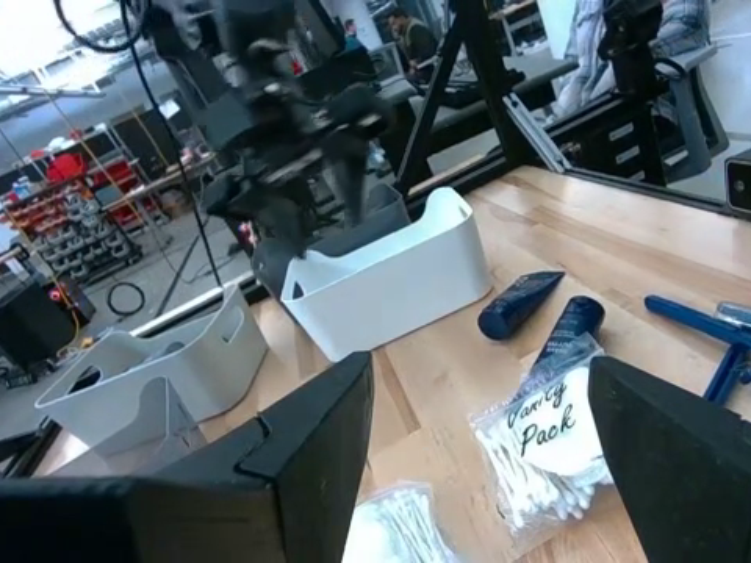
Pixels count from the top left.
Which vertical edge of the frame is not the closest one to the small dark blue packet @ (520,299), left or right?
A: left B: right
A
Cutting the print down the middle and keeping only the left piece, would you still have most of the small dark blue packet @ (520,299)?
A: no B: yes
A
